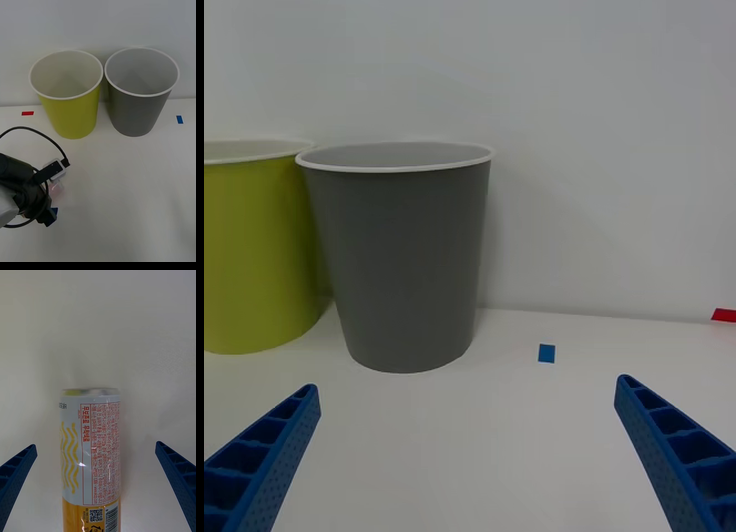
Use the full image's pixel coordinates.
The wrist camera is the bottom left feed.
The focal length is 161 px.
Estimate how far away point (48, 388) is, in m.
0.169
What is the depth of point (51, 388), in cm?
16.8
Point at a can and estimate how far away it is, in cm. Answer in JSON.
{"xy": [91, 462], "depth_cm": 11.9}
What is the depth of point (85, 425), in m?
0.115
